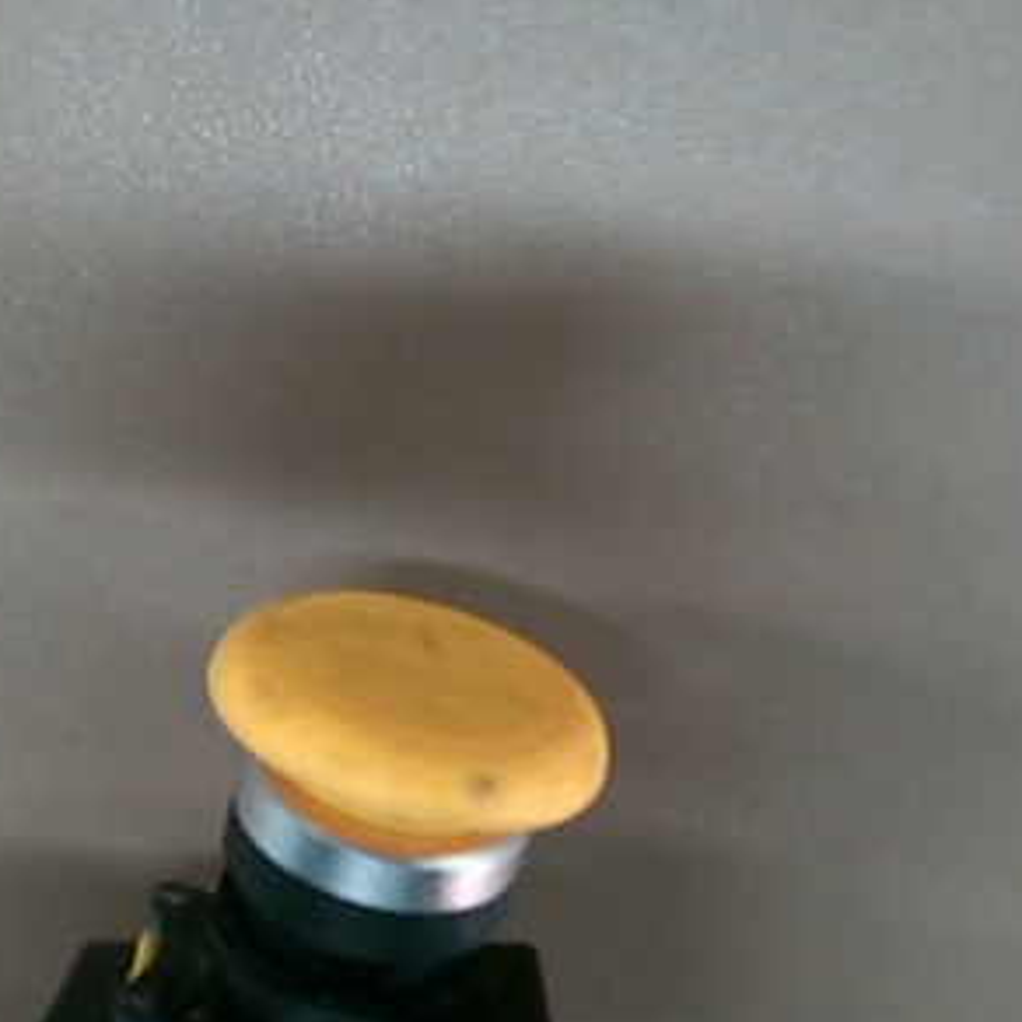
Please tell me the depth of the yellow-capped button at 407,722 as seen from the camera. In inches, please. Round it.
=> I'd say 5 inches.
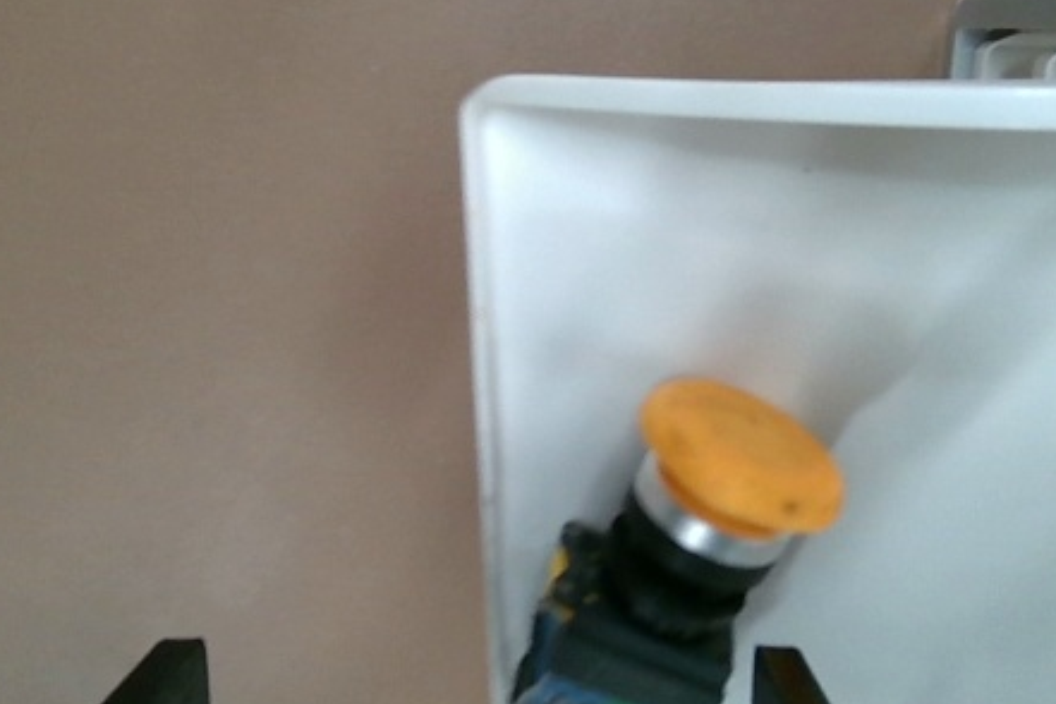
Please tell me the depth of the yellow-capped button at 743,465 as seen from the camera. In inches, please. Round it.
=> I'd say 6 inches.
